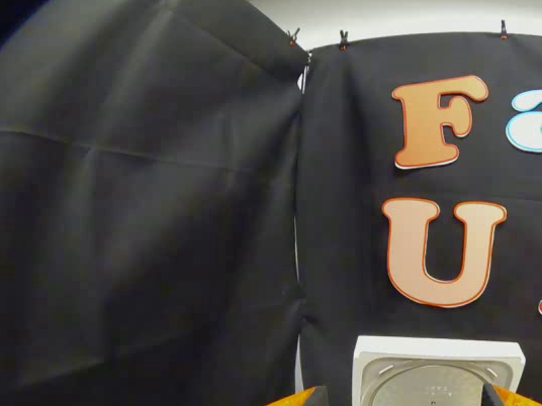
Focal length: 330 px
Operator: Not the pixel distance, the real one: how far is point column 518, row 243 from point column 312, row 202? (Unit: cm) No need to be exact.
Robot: About 60 centimetres
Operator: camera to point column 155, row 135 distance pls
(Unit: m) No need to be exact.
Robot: About 0.64 metres
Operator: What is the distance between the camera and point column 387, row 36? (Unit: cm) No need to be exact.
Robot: About 94 centimetres
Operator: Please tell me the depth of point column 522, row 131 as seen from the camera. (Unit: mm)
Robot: About 613 millimetres
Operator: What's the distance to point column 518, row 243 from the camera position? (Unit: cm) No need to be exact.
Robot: About 58 centimetres
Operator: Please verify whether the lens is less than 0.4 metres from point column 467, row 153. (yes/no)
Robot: No
